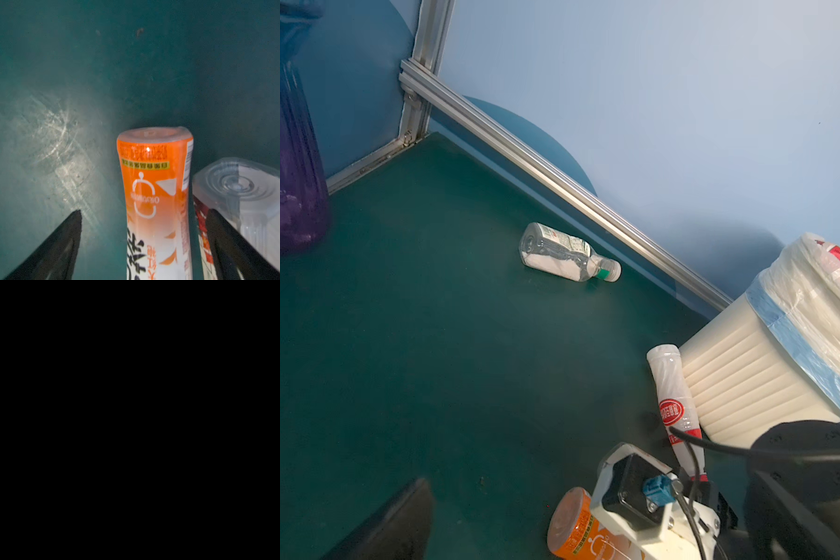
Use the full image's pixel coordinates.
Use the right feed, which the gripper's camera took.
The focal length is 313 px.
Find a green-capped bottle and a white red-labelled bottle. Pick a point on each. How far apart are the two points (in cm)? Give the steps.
Green-capped bottle: at (567, 252), depth ≈ 52.0 cm
White red-labelled bottle: at (672, 403), depth ≈ 47.3 cm
Offset across the image ≈ 27.1 cm
Depth offset = 52.0 - 47.3 = 4.7 cm
Total distance = sqrt(offset across the image^2 + depth offset^2) = sqrt(27.1^2 + 4.7^2) = 27.5 cm
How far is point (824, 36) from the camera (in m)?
0.444
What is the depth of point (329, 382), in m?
0.286
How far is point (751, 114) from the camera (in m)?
0.514
